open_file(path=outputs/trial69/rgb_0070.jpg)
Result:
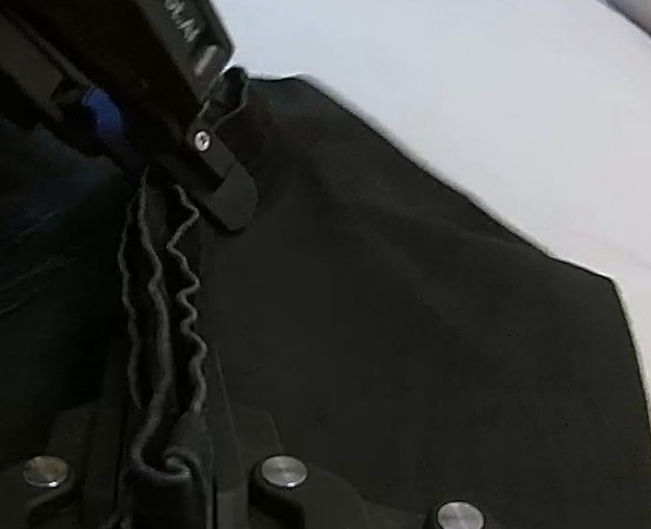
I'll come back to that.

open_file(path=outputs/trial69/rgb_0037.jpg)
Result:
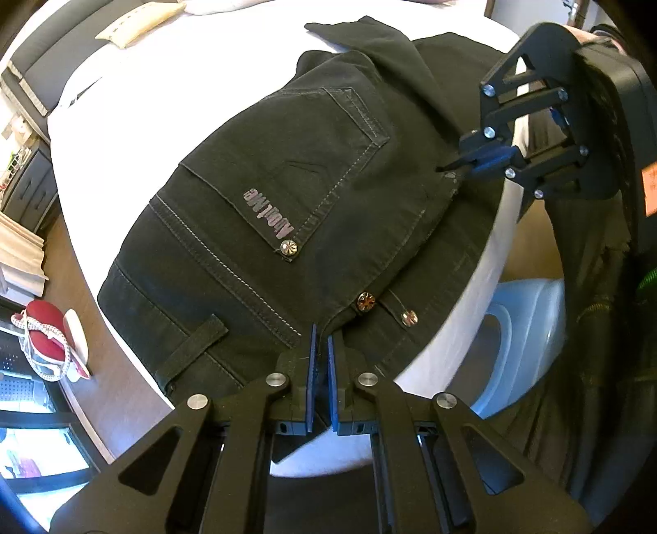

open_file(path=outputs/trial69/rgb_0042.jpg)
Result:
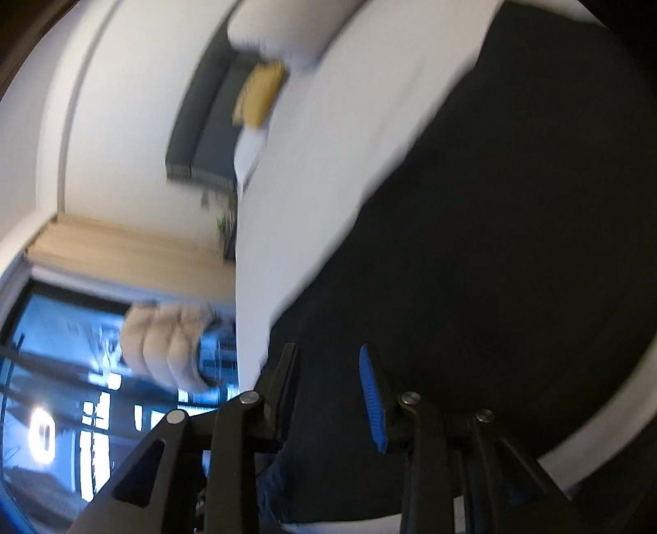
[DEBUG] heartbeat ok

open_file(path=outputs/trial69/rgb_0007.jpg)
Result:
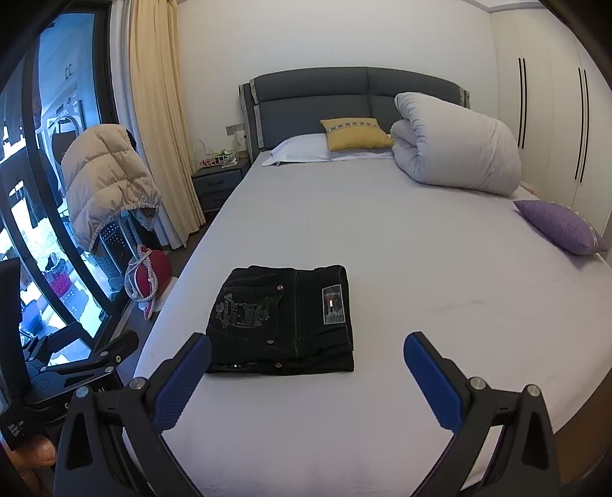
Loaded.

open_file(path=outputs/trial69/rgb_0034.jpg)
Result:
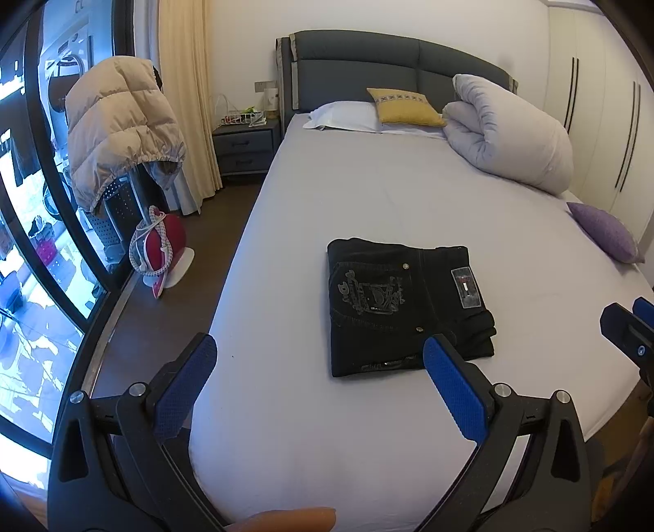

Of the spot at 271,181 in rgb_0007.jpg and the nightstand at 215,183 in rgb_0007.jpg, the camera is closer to the spot at 271,181 in rgb_0007.jpg.
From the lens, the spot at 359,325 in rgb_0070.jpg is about 0.221 metres away.
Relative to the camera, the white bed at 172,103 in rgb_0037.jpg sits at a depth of 0.280 metres.
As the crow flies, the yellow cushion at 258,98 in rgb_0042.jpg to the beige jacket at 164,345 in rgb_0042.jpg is 1.555 metres.
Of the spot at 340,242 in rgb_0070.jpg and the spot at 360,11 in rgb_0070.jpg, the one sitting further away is the spot at 360,11 in rgb_0070.jpg.
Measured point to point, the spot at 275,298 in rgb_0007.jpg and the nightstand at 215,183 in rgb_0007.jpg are 2.132 metres apart.
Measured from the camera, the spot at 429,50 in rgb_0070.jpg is 0.444 metres away.
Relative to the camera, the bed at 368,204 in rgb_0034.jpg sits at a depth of 0.685 metres.
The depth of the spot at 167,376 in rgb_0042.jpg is 1.122 metres.
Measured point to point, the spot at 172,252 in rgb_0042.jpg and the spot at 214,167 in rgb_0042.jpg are 0.903 metres apart.
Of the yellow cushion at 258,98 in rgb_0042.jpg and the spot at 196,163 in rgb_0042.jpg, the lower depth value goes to the yellow cushion at 258,98 in rgb_0042.jpg.
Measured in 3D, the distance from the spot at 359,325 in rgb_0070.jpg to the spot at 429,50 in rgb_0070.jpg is 0.303 metres.
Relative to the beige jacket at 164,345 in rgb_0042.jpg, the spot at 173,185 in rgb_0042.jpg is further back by 0.887 metres.
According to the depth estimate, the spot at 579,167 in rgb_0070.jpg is 0.428 metres from the camera.
